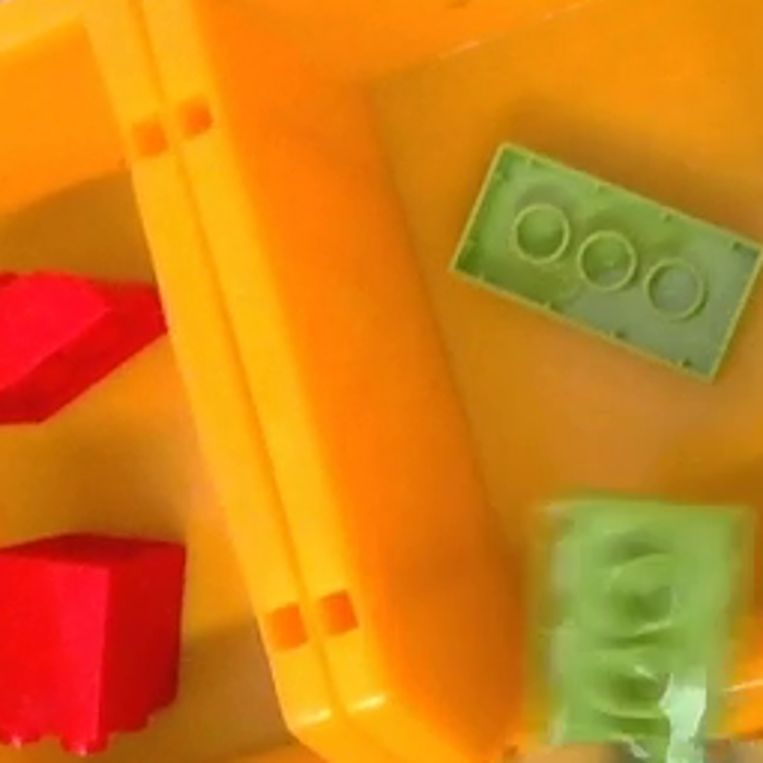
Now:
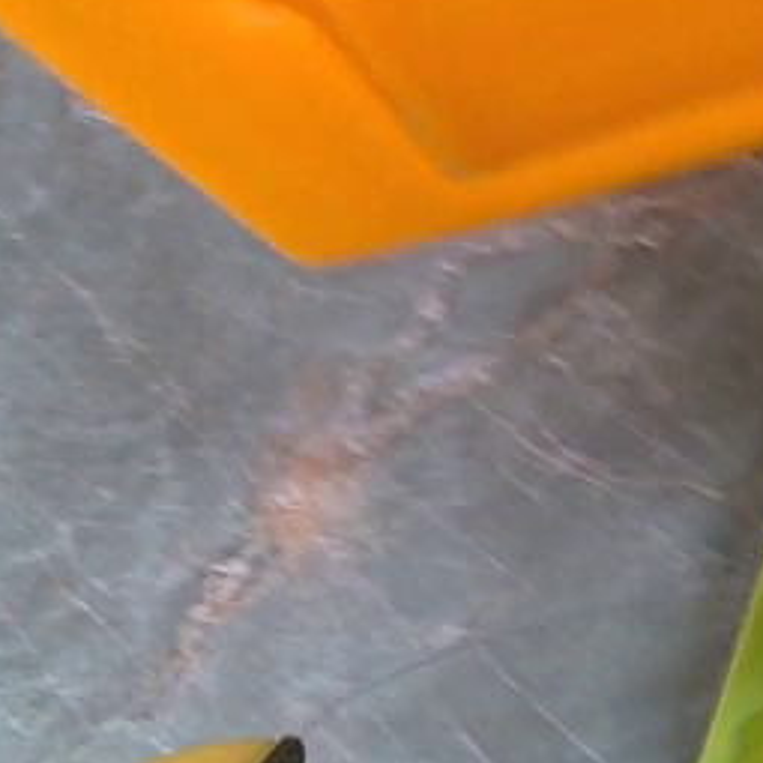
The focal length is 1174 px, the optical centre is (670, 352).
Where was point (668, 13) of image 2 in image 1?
out of view
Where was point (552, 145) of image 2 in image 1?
out of view
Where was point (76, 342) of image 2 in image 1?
out of view
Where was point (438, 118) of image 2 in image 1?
out of view
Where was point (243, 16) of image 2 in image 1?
out of view
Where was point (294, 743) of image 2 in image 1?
on the gripper
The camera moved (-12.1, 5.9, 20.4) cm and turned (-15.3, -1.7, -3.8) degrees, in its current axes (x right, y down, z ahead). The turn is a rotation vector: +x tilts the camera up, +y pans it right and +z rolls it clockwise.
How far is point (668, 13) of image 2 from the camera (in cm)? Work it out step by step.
In image 1: out of view, so can't triangulate
Depth by eye ≈ 6.6 cm
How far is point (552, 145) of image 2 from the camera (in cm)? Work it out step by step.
In image 1: out of view, so can't triangulate
Depth by eye ≈ 7.4 cm
